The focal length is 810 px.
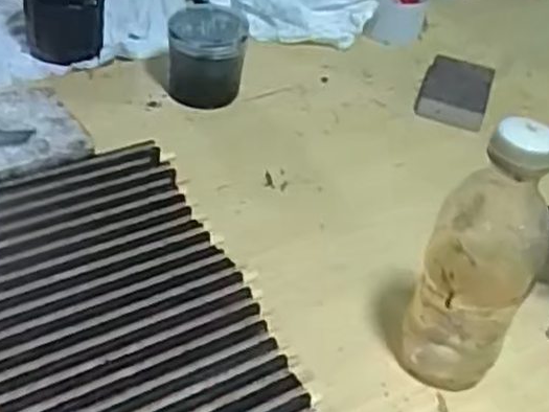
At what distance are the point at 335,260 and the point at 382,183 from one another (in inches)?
4.84

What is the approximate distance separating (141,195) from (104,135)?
19.8 cm

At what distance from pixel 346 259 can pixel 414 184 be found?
5.11 inches

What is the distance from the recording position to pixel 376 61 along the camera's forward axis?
93.8cm

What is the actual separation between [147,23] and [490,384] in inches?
22.56

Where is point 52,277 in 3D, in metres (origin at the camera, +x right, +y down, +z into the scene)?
(-0.153, 0.049, 0.561)

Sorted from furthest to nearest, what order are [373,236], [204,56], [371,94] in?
1. [371,94]
2. [204,56]
3. [373,236]

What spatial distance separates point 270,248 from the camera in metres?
0.71

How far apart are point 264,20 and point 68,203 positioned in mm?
433

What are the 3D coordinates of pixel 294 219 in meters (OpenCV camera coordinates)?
(0.018, 0.012, 0.740)

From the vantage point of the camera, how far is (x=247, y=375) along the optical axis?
20.81 inches

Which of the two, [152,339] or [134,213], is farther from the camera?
[134,213]

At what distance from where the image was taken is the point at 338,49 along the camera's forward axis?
94.4 cm

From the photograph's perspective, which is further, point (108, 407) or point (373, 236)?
point (373, 236)

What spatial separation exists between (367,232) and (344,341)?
0.391ft

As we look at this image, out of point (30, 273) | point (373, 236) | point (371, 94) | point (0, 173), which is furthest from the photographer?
point (371, 94)

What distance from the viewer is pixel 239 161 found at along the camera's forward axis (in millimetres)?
780

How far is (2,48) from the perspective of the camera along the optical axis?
0.89 metres

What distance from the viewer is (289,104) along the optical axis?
0.86 meters

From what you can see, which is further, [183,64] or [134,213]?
[183,64]

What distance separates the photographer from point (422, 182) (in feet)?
2.56

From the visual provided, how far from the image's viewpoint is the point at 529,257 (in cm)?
54.2

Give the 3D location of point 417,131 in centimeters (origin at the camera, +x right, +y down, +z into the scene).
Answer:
(15.1, -7.9, 85.2)
